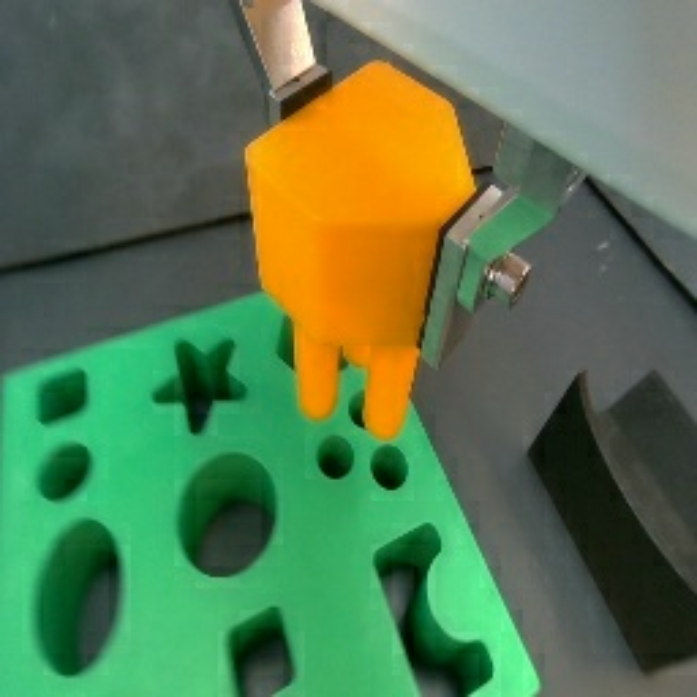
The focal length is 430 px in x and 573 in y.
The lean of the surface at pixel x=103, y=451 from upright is 90 degrees.
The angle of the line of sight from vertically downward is 40 degrees.
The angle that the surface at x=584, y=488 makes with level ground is 90 degrees.
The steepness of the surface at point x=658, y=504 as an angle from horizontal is 1 degree.
